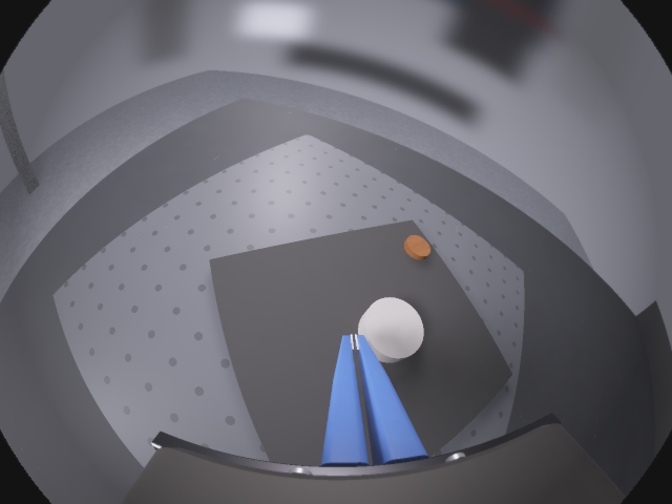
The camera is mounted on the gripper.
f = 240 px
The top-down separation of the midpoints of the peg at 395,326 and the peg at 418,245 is 10 cm.
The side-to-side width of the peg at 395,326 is 5 cm.
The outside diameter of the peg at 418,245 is 3 cm.
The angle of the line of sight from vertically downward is 40 degrees.
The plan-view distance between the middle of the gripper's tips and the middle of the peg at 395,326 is 4 cm.
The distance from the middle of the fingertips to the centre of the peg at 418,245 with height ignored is 13 cm.
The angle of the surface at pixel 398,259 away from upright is 90 degrees.
